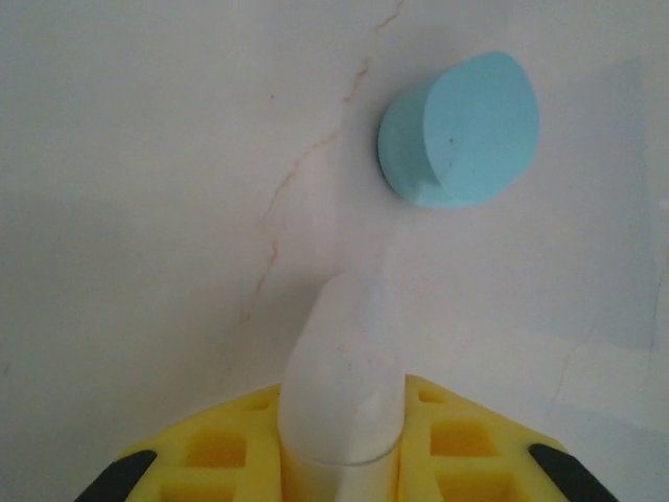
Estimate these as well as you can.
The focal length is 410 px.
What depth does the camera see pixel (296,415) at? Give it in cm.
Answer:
6.1
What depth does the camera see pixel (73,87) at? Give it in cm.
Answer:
8.2
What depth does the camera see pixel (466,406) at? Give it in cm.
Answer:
7.1
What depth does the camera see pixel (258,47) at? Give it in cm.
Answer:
10.5
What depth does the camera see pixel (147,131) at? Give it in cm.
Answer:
9.0
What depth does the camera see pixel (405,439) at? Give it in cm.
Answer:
6.2
